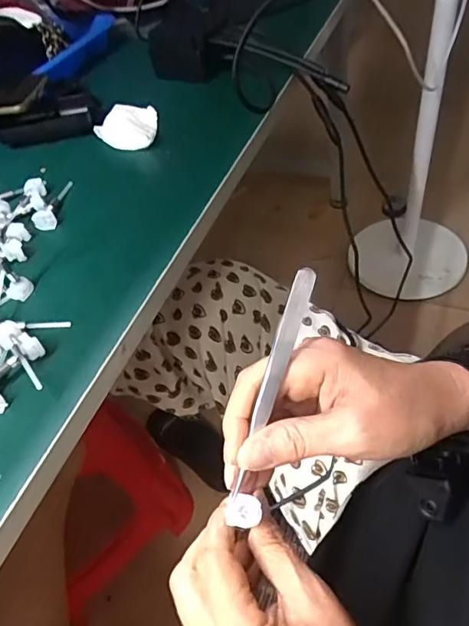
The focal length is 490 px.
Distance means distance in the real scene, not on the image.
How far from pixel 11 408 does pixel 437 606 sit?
0.937 ft

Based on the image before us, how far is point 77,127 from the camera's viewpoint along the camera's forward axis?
51.4 cm

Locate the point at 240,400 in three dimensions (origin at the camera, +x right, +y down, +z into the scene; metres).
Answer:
(0.003, 0.046, 0.258)

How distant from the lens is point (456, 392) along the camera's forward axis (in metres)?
0.268

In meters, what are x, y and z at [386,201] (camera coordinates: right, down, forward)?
(0.192, -0.141, 0.622)

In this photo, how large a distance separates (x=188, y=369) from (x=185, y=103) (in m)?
0.299

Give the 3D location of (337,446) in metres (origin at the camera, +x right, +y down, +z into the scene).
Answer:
(0.051, 0.066, 0.245)

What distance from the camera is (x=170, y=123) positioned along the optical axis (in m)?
0.506

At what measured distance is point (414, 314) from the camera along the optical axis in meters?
1.124

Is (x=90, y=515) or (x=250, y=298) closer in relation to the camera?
(x=250, y=298)

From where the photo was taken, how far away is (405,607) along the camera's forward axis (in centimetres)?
30.9

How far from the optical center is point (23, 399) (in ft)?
1.026

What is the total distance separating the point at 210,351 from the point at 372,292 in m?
0.695

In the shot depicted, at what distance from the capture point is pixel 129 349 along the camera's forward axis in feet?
1.120

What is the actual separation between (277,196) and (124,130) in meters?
0.985

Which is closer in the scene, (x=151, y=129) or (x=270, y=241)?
(x=151, y=129)

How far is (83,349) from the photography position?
1.093ft

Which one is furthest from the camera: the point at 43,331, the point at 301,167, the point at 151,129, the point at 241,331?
the point at 301,167

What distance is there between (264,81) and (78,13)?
36.7cm

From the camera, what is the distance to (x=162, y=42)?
0.540m

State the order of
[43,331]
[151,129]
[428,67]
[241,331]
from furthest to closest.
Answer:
[428,67]
[241,331]
[151,129]
[43,331]

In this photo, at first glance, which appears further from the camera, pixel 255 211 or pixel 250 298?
pixel 255 211

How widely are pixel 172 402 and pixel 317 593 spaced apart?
0.392 m
